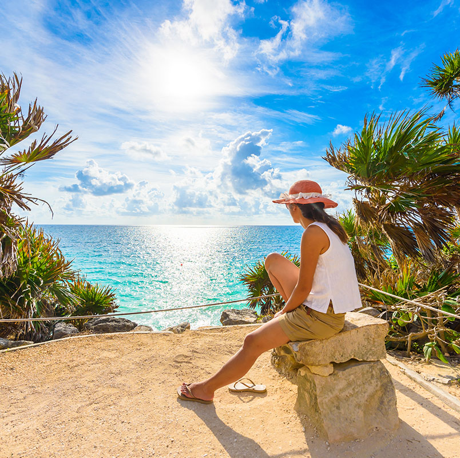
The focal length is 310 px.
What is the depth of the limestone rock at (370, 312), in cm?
431.2
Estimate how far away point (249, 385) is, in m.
3.029
